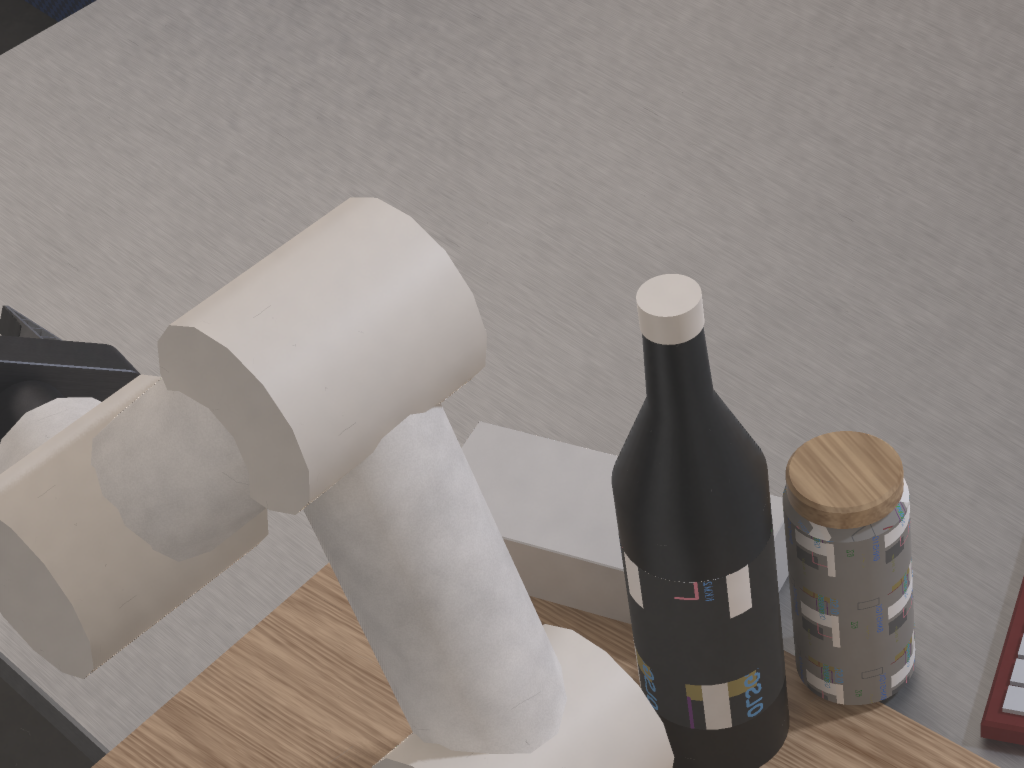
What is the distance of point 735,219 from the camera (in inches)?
68.67

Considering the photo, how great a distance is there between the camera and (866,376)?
1620 millimetres

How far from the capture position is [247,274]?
1167 millimetres

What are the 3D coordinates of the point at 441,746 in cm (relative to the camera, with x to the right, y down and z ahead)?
(-3.2, 16.6, 124.1)

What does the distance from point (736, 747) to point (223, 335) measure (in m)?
0.411

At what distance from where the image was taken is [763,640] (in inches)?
53.32

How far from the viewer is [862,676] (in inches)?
55.51

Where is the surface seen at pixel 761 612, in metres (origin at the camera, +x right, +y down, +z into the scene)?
(0.124, 0.113, 1.341)

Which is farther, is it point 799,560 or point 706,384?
point 799,560

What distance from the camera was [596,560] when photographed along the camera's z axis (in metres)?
1.474

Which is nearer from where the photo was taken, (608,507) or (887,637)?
(887,637)

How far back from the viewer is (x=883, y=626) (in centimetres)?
138.9

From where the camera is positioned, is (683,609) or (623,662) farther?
(623,662)

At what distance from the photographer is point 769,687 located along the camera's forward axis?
54.31 inches

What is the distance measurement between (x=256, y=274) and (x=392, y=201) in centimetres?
64.7

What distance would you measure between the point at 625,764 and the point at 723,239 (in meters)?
0.550

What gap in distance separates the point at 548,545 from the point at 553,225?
33.7 centimetres
